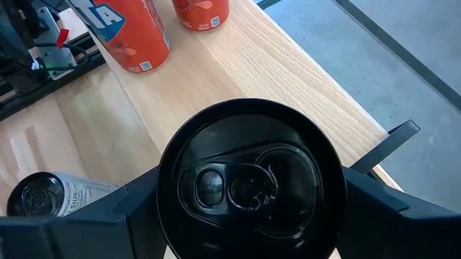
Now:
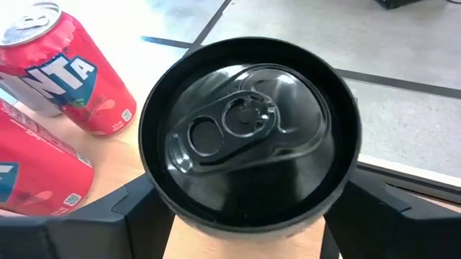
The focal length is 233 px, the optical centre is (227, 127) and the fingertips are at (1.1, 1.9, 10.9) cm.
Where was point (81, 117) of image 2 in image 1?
[180, 4]
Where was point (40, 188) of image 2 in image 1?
[131, 45]
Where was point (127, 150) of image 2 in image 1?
[200, 51]
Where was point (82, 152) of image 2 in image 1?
[168, 33]
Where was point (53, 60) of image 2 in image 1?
out of view
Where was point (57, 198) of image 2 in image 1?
[137, 59]
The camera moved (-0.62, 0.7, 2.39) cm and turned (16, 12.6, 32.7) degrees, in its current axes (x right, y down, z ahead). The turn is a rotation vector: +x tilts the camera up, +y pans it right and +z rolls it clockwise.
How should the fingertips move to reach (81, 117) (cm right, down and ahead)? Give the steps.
Match in image 1: (180, 4)
Lens distortion: small
Without the rotation = (180, 4) rotated by (-16, -12.6, -32.7) degrees = (88, 126)
Disparity in y = 126 - 117 = 9 px, too small to triangulate
Depth: about 22.1 cm
Right of the camera: about -14.1 cm
Down from the camera: about -1.0 cm
Offset = (right, down, depth) - fingertips = (-14.1, -1.0, 22.1) - (1.1, 1.9, 10.9) = (-15.2, -2.9, 11.2) cm
Between the fingers? no
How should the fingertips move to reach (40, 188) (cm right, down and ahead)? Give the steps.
Match in image 1: (131, 45)
Lens distortion: small
Without the rotation = (131, 45) rotated by (-16, -12.6, -32.7) degrees = (55, 190)
Disparity in x = 55 - 40 = 15 px
Pixels from centre = 55 - 227 = -172 px
Depth = (focal length * move right - pixels from centre * move ahead) / disparity = (233 * (-0.62) - (-172) * 2.39) / 15 = (-144.46 - (-411.08)) / 15 = 266.62 / 15 = 17.8 cm
Right of the camera: about -14.5 cm
Down from the camera: about 4.7 cm
Offset = (right, down, depth) - fingertips = (-14.5, 4.7, 17.8) - (1.1, 1.9, 10.9) = (-15.6, 2.8, 6.9) cm
Between the fingers? no
